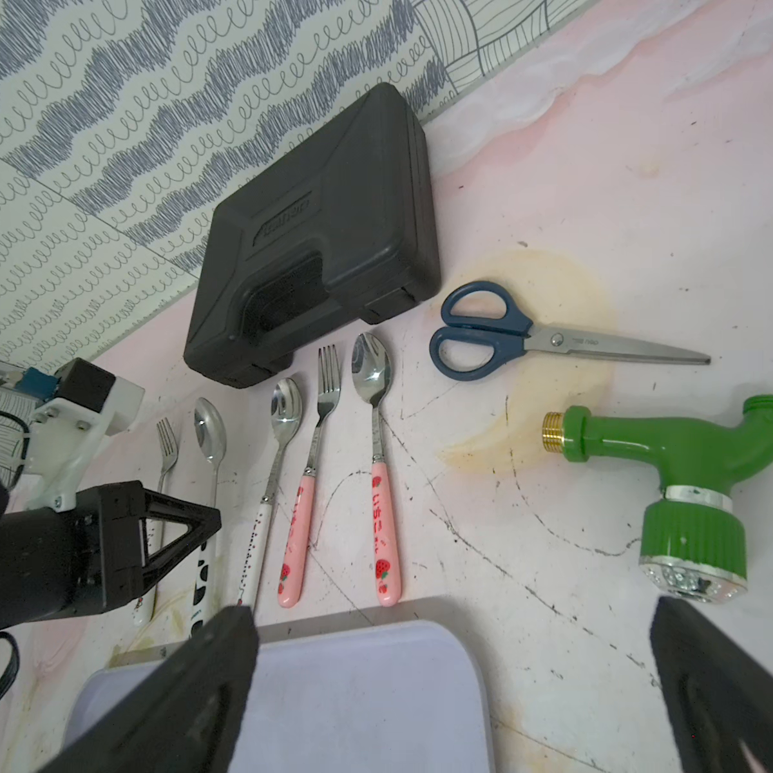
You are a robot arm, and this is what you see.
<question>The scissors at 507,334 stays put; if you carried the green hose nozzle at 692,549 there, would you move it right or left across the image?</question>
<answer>left</answer>
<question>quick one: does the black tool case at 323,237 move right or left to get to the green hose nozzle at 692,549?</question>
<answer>right</answer>
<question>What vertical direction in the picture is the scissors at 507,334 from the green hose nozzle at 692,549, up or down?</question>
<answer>up</answer>
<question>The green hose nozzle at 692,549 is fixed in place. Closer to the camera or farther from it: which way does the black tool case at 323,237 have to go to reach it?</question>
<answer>closer</answer>
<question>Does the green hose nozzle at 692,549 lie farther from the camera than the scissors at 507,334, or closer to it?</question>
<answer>closer</answer>
